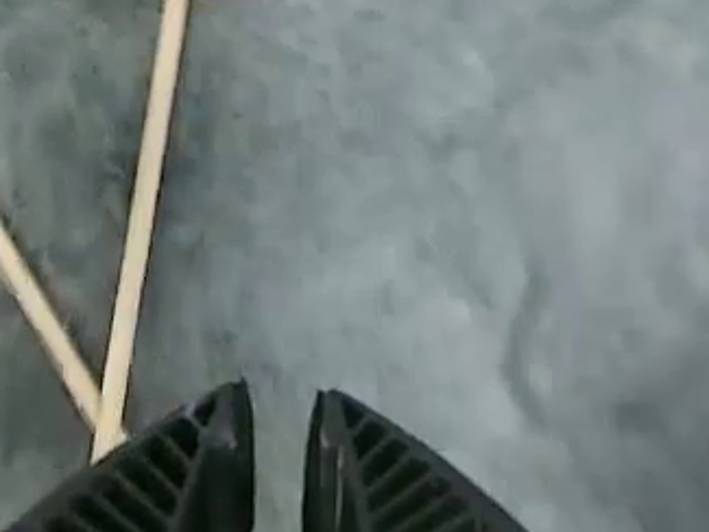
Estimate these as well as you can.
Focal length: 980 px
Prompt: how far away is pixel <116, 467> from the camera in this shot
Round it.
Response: The depth of pixel <116, 467> is 0.11 m.

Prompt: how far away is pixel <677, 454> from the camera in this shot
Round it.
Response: The depth of pixel <677, 454> is 0.25 m.

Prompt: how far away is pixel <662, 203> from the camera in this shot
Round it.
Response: The depth of pixel <662, 203> is 0.26 m.

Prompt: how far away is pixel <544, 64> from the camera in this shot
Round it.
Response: The depth of pixel <544, 64> is 0.26 m.

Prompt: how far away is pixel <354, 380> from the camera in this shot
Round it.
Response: The depth of pixel <354, 380> is 0.25 m.

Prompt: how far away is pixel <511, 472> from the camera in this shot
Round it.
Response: The depth of pixel <511, 472> is 0.25 m.

